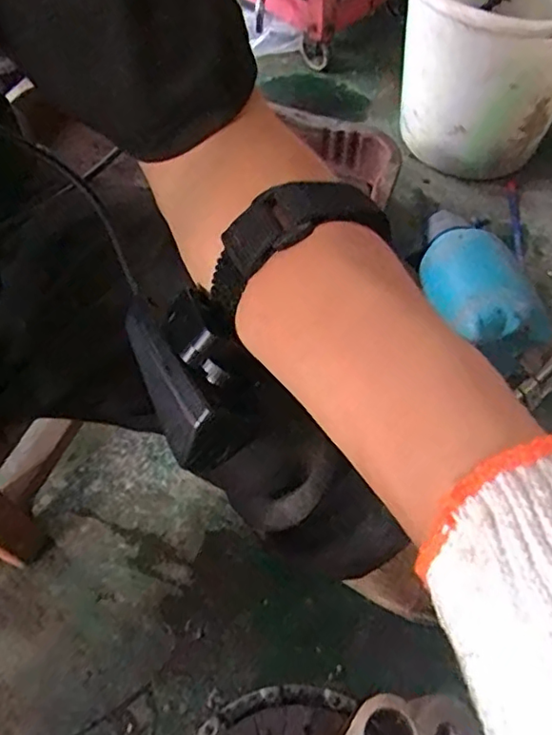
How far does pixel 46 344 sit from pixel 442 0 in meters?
0.636

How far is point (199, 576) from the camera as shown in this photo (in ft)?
2.230

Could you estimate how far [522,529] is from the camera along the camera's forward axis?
0.346ft

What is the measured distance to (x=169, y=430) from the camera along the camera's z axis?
0.729ft

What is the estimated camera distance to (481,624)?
0.349 ft

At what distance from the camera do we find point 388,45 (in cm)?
101.8

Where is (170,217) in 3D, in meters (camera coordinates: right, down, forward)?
(-0.047, -0.067, 0.264)

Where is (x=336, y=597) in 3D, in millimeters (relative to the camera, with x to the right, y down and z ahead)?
(66, 247, 658)

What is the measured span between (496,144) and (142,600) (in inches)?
31.24

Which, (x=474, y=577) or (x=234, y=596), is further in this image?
(x=234, y=596)

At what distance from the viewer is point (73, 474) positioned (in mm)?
741

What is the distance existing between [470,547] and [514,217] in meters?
0.916

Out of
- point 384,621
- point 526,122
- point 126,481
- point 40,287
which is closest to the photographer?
point 40,287

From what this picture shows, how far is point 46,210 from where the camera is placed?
0.376m

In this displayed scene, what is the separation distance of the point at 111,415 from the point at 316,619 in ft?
1.233

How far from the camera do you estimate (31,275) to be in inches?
15.13

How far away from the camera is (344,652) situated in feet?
2.081

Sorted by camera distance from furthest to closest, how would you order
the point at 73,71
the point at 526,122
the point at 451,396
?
the point at 526,122 → the point at 73,71 → the point at 451,396

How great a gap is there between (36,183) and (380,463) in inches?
12.37

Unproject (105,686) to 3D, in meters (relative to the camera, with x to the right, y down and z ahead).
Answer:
(-0.168, 0.314, 0.626)

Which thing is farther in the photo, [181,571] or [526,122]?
[526,122]

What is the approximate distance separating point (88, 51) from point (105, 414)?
243mm

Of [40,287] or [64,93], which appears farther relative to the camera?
[40,287]
